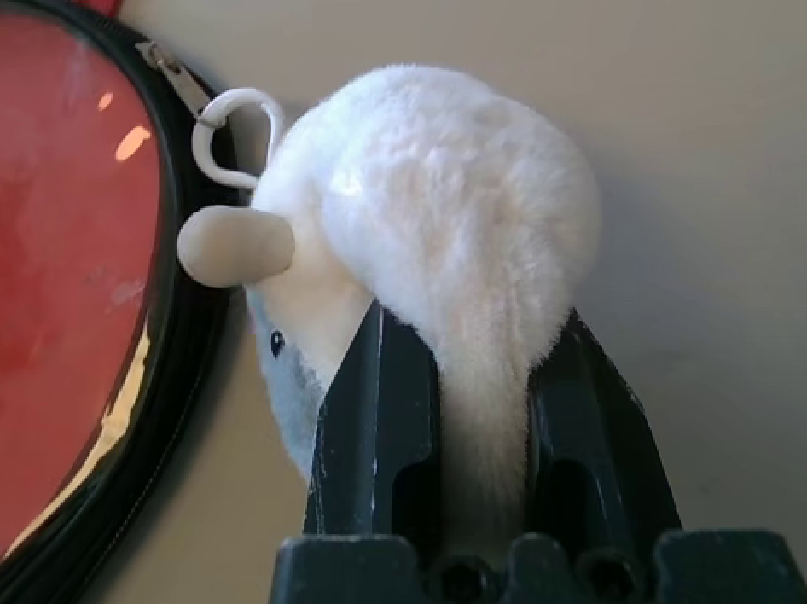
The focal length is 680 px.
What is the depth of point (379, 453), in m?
0.082
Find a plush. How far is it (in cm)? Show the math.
Pixel: (422, 193)
Opposite edges: (179, 238), (555, 339)
Span in pixels = √((555 − 179)² + (339 − 238)²) = 389 px
True span ≈ 6.5 cm
Distance = focal length × true span ÷ span in pixels = 680 × 6.5 ÷ 389 = 11.4 cm
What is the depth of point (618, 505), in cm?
7.6
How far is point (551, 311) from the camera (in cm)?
10.0
